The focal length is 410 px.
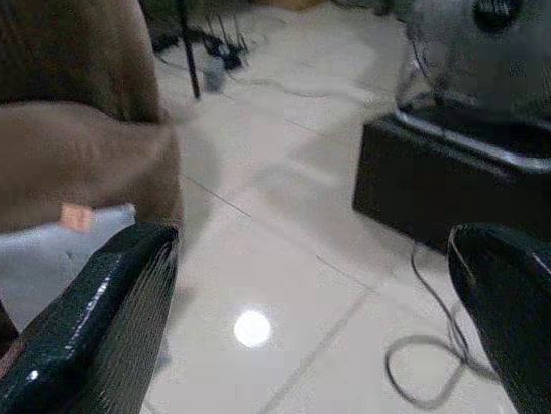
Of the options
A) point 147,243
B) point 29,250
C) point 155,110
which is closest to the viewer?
point 147,243

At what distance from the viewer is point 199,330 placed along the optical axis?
3.072ft

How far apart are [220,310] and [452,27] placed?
81.4 cm

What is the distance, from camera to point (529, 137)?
0.908 m

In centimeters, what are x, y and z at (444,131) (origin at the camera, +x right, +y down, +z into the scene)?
(38.8, -17.3, 93.9)

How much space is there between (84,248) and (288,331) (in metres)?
0.468

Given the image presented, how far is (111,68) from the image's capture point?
89.8 centimetres

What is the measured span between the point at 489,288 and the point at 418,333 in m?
0.907

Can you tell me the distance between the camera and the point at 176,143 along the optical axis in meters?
1.015

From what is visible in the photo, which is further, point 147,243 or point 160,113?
point 160,113

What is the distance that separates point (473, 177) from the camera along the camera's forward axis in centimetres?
90.3

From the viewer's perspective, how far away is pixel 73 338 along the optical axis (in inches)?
2.33

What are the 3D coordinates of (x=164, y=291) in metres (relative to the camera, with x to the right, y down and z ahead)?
(-0.025, 0.019, 0.094)

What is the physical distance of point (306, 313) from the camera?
963 millimetres

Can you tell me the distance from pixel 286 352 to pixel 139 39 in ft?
2.445

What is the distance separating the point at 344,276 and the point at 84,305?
39.81 inches

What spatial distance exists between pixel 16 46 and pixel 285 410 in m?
1.035

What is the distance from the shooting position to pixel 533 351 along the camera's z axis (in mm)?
76

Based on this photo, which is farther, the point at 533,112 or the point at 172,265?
the point at 533,112

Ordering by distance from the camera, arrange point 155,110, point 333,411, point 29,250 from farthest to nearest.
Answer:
point 155,110
point 333,411
point 29,250

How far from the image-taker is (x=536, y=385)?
0.076 m

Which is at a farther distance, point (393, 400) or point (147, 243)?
point (393, 400)

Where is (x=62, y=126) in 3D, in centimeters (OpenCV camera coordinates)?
(-47.7, -17.9, 92.4)
